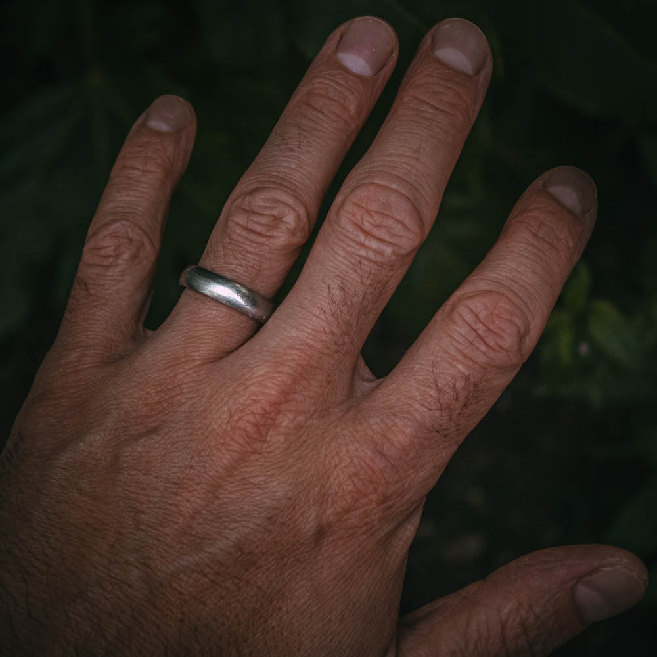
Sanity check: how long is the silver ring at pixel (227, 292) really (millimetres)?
22mm
